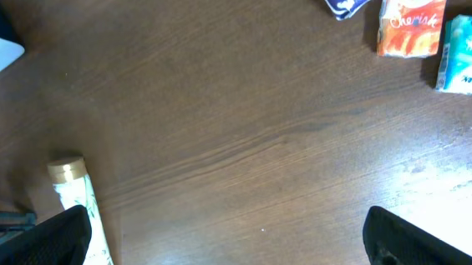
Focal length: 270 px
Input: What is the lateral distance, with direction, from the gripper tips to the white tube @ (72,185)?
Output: Left 22.0 cm.
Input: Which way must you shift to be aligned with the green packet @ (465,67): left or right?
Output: Right.
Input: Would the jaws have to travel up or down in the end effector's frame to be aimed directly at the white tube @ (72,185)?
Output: Down.
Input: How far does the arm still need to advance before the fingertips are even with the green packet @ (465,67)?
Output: 20.7 cm.
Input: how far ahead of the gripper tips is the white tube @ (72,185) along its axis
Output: 24.3 cm.
